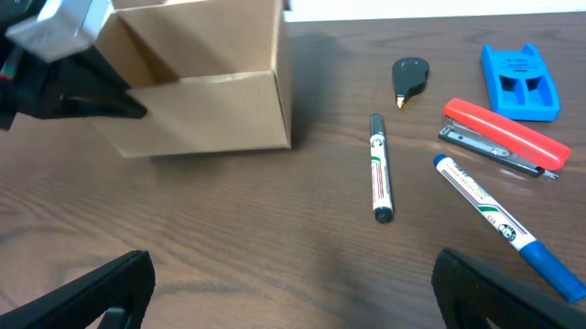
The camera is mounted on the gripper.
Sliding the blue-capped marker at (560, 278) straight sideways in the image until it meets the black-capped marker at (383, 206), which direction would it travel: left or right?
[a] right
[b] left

b

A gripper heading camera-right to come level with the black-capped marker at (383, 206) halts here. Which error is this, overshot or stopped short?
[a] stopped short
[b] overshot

a

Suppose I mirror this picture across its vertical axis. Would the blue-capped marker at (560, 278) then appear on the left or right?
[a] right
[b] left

b

